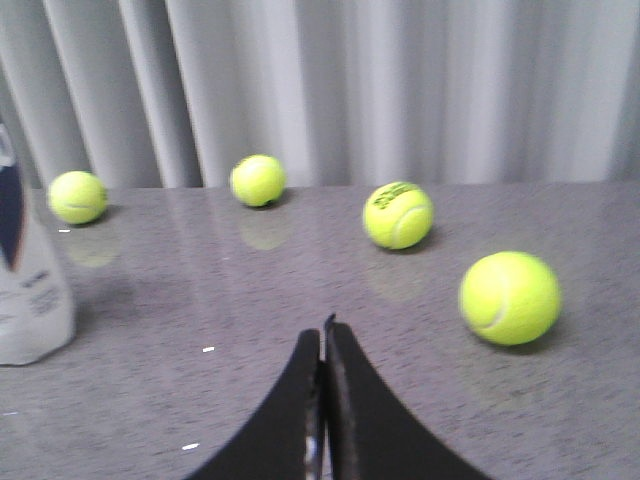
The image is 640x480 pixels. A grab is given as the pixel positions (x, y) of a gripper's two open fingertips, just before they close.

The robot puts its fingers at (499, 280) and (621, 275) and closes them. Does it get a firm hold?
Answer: No

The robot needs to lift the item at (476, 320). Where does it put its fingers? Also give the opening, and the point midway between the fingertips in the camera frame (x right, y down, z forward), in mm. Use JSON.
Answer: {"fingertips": [[446, 302], [575, 300]], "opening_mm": 90, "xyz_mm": [142, 54, 363]}

